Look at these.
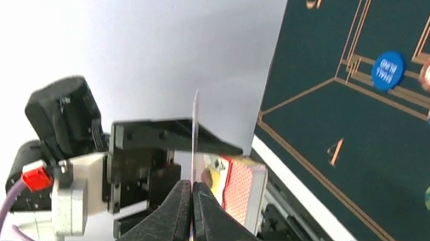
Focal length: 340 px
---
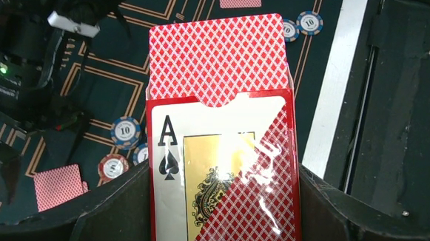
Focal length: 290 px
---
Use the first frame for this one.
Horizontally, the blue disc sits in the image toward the right.
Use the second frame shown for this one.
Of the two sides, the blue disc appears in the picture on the right.
